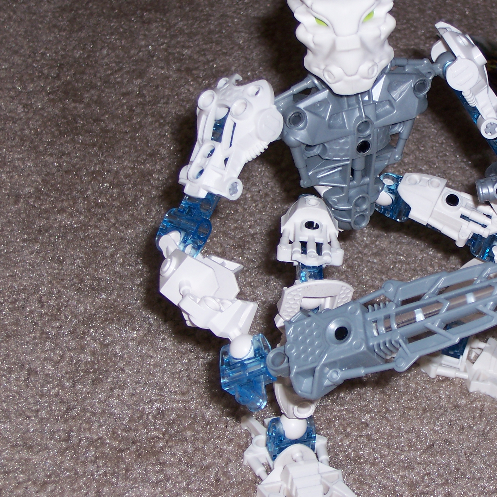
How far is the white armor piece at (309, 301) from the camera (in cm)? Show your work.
Endpoints: (331, 280), (287, 418)
Physical span ~ 4.9 cm
Apparent span = sqrt((331 - 287)**2 + (418 - 280)**2) = 145 px
Focal length ~ 1810 px
Depth = focal length * physical span / apparent span = 1810 * 4.9 / 145 = 61.2 cm
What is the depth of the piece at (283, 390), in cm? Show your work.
Endpoints: (329, 279), (286, 416)
Physical span ~ 4.9 cm
Apparent span = sqrt((329 - 286)**2 + (416 - 279)**2) = 144 px
Depth = focal length * physical span / apparent span = 1810 * 4.9 / 144 = 61.6 cm
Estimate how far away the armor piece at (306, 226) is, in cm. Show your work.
Endpoints: (310, 194), (310, 266)
Physical span ~ 2.4 cm
Apparent span = 266 - 194 = 72 px
Depth = focal length * physical span / apparent span = 1810 * 2.4 / 72 = 60.3 cm
